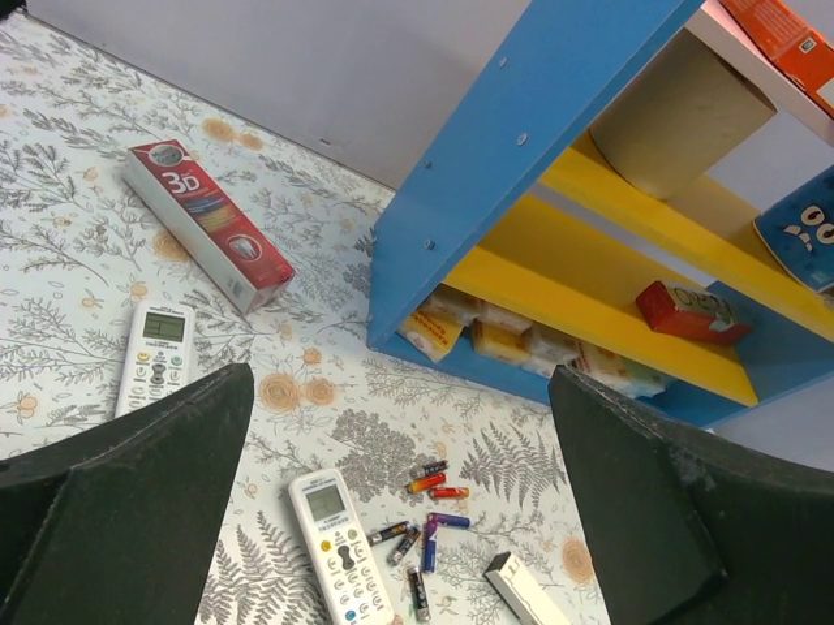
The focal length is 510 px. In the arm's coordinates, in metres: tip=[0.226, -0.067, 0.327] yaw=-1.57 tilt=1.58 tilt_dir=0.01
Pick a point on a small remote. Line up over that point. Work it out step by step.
Small remote: pixel (158, 361)
Spot straight below the gripper: (170, 586)
Error right in the image ≈ -0.060 m
Error up in the image ≈ 0.154 m
Image right, in the arm's axes = (cos(yaw), sin(yaw)) = (cos(-1.57), sin(-1.57)) = (0.001, -1.000)
Image up, in the arm's axes = (-sin(yaw), cos(yaw)) = (1.000, 0.001)
Move = error right × image right + error up × image up = -0.060 × (0.001, -1.000) + 0.154 × (1.000, 0.001) = (0.154, 0.060) m
Goal = tip + move = (0.226, -0.067) + (0.154, 0.060) = (0.380, -0.007) m
Length of the move = √(0.154² + 0.060²) = 0.165 m
Lined up already (within 0.02 m)? 0.165 ≥ 0.02, so no
